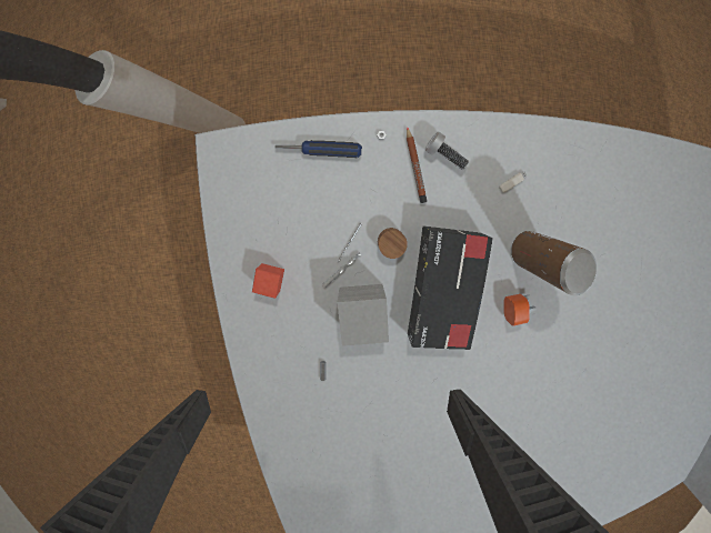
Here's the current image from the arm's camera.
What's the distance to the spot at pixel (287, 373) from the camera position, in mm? 483
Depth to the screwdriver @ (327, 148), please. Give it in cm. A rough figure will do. 39
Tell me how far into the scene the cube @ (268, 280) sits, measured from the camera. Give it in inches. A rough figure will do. 16
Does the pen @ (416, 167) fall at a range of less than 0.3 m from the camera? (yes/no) No
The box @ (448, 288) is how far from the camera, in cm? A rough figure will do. 41
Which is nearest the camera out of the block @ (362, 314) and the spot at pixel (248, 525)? block @ (362, 314)
